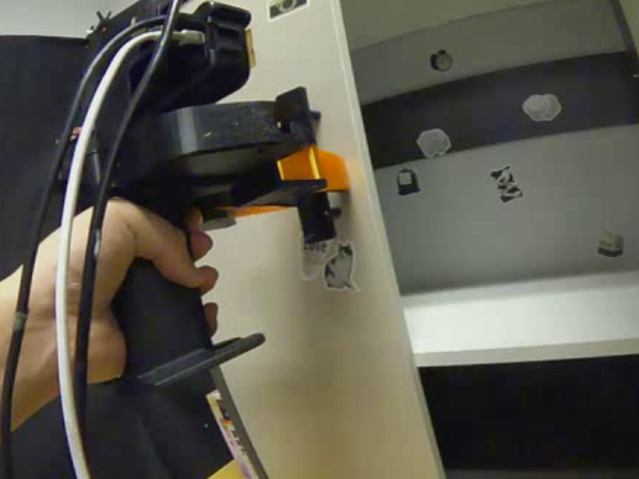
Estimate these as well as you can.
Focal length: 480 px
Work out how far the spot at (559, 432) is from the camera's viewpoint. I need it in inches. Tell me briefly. In this image, the depth of the spot at (559, 432) is roughly 19.2in.
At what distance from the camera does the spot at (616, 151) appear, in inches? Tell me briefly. Along the camera's viewing axis, the spot at (616, 151) is 20.4in out.
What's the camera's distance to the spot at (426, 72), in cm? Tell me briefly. Along the camera's viewing axis, the spot at (426, 72) is 64.8cm out.
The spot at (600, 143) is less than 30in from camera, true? Yes.
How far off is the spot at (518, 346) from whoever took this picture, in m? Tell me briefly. Looking through the camera, the spot at (518, 346) is about 0.365m away.
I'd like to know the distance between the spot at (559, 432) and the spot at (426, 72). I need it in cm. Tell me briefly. The 3D distance between the spot at (559, 432) and the spot at (426, 72) comes to 60.9cm.
